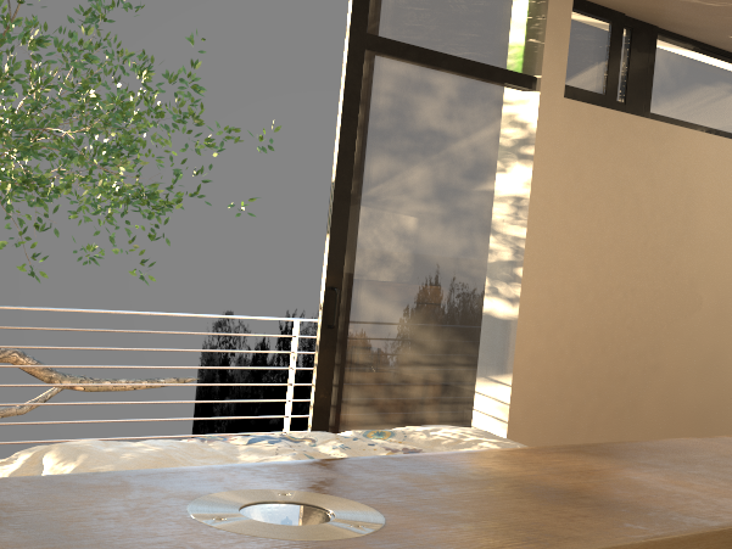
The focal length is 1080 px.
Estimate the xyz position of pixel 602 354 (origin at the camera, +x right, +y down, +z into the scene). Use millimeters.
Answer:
(1195, 407, 5385)

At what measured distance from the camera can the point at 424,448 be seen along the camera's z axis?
3283 millimetres

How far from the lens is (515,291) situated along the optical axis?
16.5ft

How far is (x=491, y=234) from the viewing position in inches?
193

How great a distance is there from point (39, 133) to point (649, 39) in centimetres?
446

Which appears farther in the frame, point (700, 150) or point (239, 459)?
point (700, 150)

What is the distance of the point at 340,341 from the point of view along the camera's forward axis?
4.45 meters

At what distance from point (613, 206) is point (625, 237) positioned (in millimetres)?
191

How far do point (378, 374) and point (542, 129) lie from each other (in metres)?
1.42

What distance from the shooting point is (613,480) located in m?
1.00

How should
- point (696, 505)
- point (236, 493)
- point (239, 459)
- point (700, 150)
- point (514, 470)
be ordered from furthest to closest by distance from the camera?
1. point (700, 150)
2. point (239, 459)
3. point (514, 470)
4. point (696, 505)
5. point (236, 493)

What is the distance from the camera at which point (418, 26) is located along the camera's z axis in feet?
15.0

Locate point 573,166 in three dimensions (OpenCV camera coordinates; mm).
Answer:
(1004, -525, 5154)

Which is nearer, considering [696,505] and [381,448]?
[696,505]

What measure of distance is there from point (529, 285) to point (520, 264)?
109 mm

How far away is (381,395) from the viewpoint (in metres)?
4.60

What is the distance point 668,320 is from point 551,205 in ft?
3.64

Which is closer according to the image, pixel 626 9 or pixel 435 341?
pixel 435 341

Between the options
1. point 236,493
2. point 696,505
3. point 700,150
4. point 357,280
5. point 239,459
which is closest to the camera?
point 236,493

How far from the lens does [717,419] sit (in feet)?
19.8

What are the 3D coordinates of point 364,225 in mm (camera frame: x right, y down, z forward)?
(-3, -203, 4479)

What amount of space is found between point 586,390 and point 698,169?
141 cm

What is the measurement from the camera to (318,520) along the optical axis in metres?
16.6
